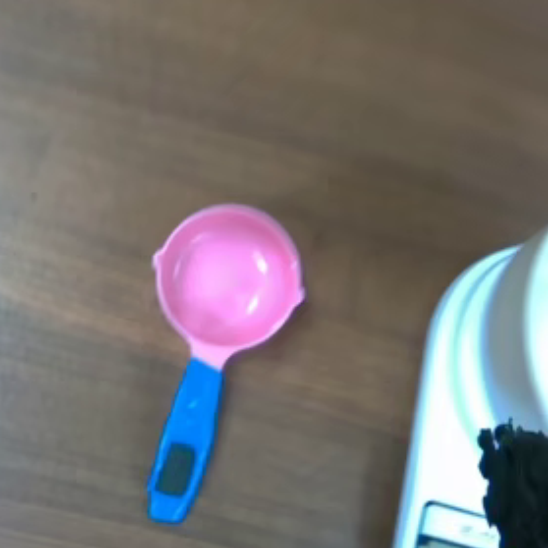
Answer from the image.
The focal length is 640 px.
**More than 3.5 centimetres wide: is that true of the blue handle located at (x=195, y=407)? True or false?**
false

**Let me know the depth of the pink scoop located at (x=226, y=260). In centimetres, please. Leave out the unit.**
35.5

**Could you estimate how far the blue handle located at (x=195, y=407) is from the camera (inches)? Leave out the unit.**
12.7

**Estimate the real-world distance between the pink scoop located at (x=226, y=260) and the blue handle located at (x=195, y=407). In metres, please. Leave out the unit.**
0.082

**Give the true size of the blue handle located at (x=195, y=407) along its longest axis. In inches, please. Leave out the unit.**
3.2

